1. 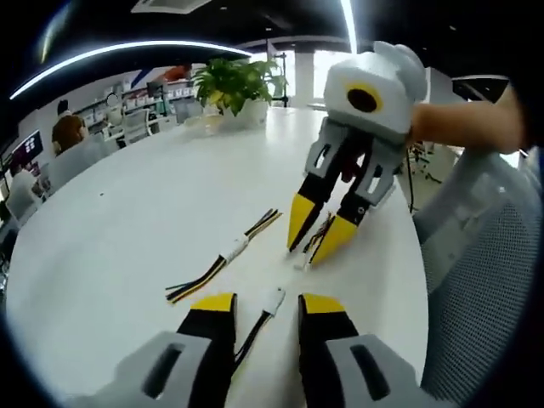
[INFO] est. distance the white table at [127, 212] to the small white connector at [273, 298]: 10.4 inches
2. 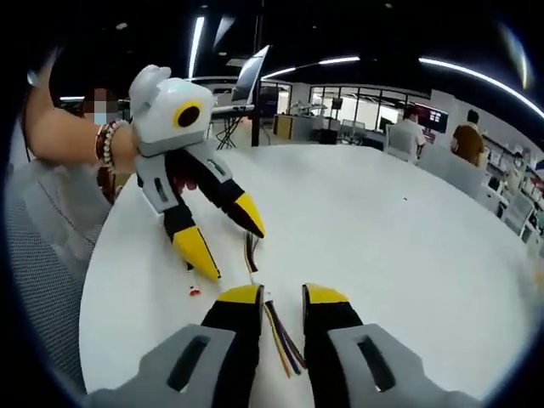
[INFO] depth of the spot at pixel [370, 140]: 152.0 inches
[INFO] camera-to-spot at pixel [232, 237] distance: 8.3 inches
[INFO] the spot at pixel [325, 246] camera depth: 8.2 inches
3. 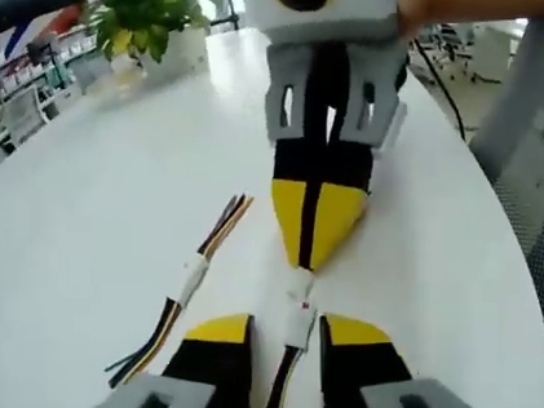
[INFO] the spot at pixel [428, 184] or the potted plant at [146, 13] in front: The spot at pixel [428, 184]
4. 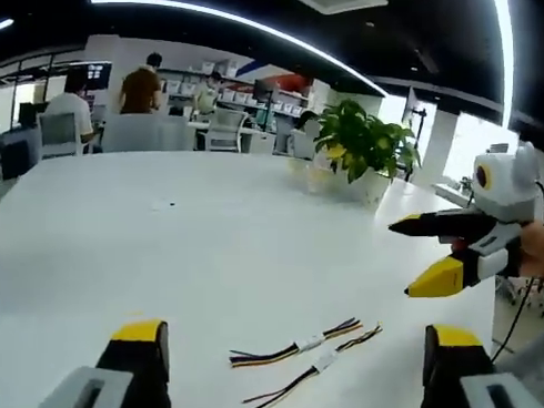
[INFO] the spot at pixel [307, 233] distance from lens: 18.1 inches
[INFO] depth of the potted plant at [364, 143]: 26.2 inches
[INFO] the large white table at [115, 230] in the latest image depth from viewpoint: 12.8 inches
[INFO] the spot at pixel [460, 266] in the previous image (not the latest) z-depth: 5.0 inches
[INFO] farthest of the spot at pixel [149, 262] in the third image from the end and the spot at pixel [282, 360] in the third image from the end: The spot at pixel [149, 262] in the third image from the end
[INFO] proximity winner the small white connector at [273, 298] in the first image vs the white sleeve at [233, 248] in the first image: The small white connector
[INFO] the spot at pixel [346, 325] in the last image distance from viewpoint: 9.4 inches
